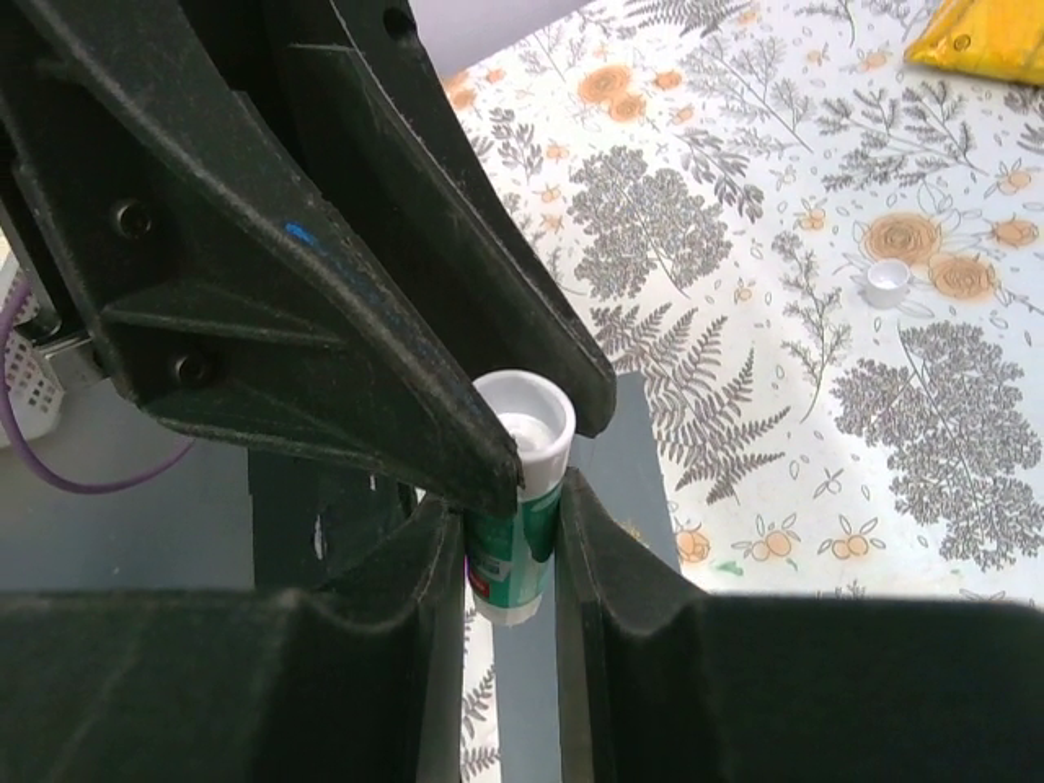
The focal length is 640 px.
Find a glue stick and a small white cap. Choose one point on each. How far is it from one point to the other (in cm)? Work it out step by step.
Glue stick: pixel (509, 550), depth ≈ 12.1 cm
Small white cap: pixel (886, 289), depth ≈ 35.3 cm
Difference in the image plane ≈ 22.3 cm
Depth difference = 35.3 - 12.1 = 23.2 cm
Distance = √(difference in the image plane² + depth difference²) = √(22.3² + 23.2²) = 32.2 cm
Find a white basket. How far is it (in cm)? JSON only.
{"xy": [35, 395], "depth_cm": 58.1}
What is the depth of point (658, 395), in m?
0.390
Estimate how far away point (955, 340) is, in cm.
34.0
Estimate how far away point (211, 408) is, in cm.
12.2
